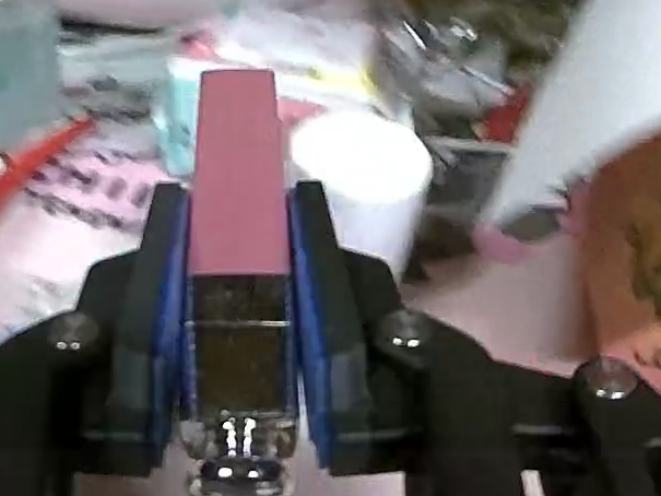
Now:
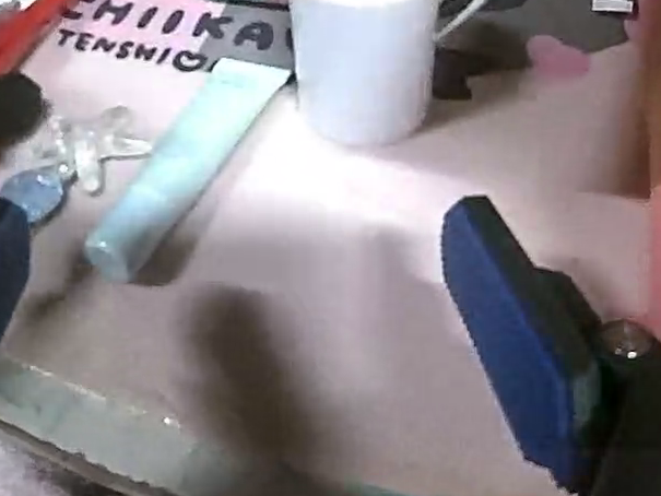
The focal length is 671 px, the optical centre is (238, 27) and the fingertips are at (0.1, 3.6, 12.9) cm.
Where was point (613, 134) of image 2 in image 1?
[560, 309]
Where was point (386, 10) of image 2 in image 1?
[390, 205]
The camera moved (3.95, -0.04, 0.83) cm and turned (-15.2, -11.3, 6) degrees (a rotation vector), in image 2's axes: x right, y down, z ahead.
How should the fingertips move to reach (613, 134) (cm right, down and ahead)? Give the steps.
Same point in image 1: (560, 309)
Lens distortion: too large to triangulate
Estimated depth ≈ 17.0 cm
Right of the camera ≈ 10.8 cm
Down from the camera ≈ 3.1 cm
From the fingertips = (right, down, depth) − fingertips = (10.8, 3.1, 17.0) − (0.1, 3.6, 12.9) = (10.7, -0.5, 4.1) cm
If I closed now, would that point be between the fingertips? no
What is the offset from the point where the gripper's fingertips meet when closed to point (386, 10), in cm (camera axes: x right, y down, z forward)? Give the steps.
Same point in image 1: (390, 205)
Lens distortion: small
Corrected for the turn = (390, 205) rotated by (15.2, 11.3, -6) degrees = (540, 4)
Shift in x = 540 − 386 = 154 px
Pixels from centre = 540 − 238 = 302 px
Depth = (focal length × move right − pixels from centre × move ahead) ÷ shift = (671 × 3.95 − 302 × 0.83) ÷ 154 = (2650.45 − 250.66) ÷ 154 = 2399.79 ÷ 154 = 15.6 cm
Right of the camera = (x − centre x) × depth ÷ focal length = (386 − 238) × 15.6 ÷ 671 = 3.4 cm
Down from the camera = (y − centre y) × depth ÷ focal length = (10 − 27) × 15.6 ÷ 671 = -0.4 cm
From the fingertips = (right, down, depth) − fingertips = (3.4, -0.4, 15.6) − (0.1, 3.6, 12.9) = (3.3, -4.0, 2.7) cm
If I closed now, would that point be between the fingertips? no
